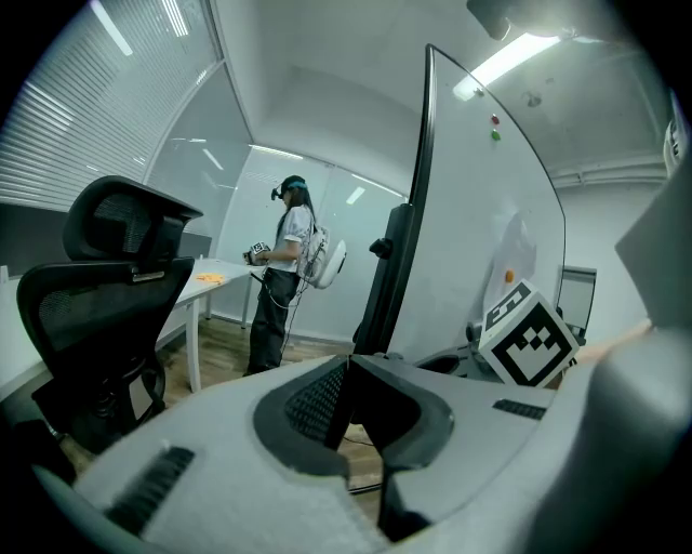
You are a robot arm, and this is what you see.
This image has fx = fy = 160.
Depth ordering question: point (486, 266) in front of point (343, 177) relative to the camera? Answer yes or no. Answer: yes
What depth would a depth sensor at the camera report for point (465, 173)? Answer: 0.210 metres
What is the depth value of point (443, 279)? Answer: 0.215 metres
